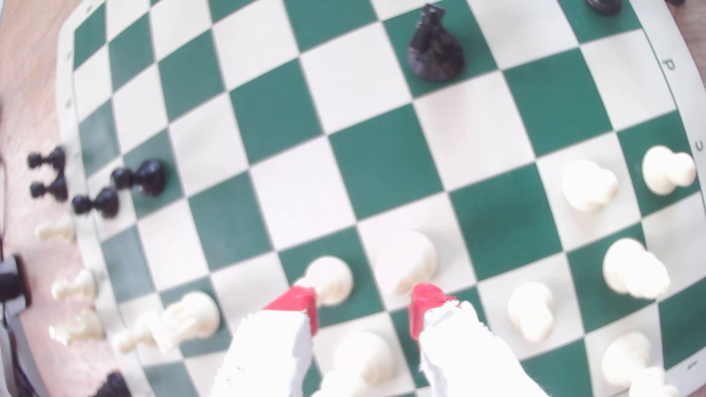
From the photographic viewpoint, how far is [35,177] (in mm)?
225

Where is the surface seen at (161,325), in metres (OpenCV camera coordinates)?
(-0.086, 0.049, 0.163)

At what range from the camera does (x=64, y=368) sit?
0.754 ft

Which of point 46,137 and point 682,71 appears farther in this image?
point 46,137

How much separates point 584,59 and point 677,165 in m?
0.059

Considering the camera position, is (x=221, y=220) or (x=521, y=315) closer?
(x=521, y=315)

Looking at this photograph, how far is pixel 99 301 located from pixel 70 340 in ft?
0.112

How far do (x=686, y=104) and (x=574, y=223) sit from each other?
79mm

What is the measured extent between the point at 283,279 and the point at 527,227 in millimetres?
100

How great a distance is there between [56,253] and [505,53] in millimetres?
276

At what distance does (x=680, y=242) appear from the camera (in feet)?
0.480

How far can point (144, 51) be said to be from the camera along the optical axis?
19.8 centimetres

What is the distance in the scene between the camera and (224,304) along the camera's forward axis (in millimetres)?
191

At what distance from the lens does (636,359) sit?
0.138m

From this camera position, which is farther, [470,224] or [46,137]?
[46,137]

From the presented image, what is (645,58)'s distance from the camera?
5.75 inches

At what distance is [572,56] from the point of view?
0.154 meters

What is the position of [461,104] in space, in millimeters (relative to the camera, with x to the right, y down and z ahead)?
(34, -39, 165)

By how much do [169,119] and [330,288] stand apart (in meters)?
0.113

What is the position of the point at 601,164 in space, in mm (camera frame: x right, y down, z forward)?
(89, -17, 154)

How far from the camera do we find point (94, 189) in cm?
20.8
